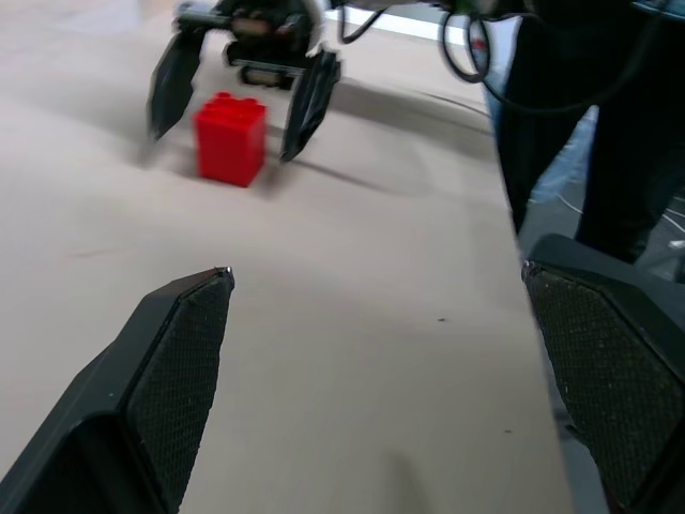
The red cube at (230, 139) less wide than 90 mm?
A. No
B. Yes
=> B
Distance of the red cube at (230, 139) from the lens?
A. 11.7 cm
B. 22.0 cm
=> B
